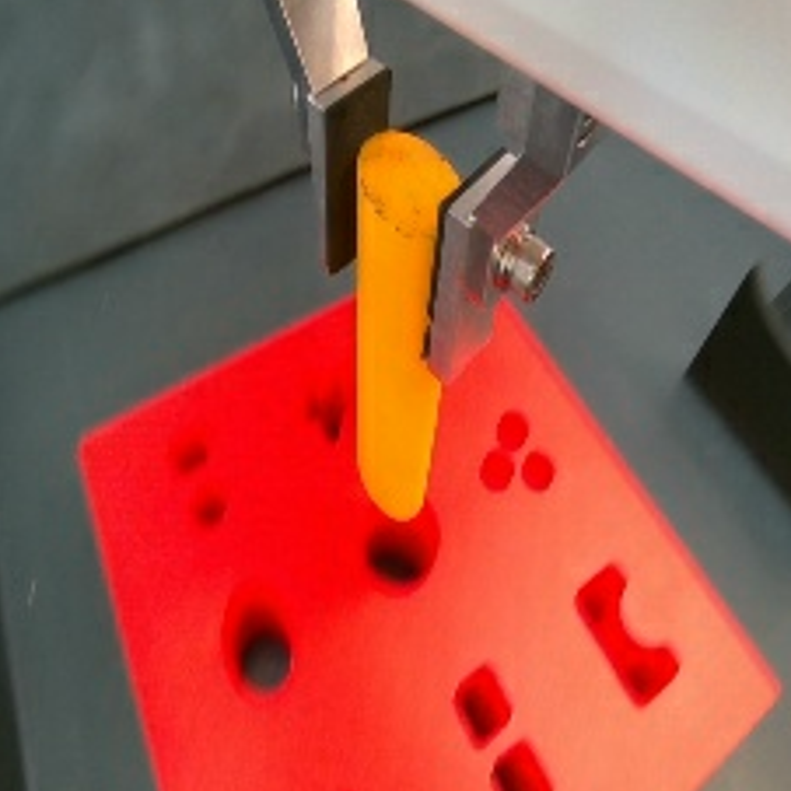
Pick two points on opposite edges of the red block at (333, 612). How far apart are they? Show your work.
Actual size ≈ 24.3 cm
Opposite edges: (126, 662), (671, 531)
Size in pixels = √((671 − 126)² + (662 − 531)²) = 561 px
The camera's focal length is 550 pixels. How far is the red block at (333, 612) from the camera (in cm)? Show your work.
Depth = focal length × actual size / size in pixels = 550 × 24.3 / 561 = 23.8 cm
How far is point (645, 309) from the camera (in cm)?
38.3
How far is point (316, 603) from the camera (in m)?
0.233
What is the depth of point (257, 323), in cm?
36.5
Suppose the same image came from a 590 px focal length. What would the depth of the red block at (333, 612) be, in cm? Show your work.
Depth = focal length × actual size / size in pixels = 590 × 24.3 / 561 = 25.6 cm
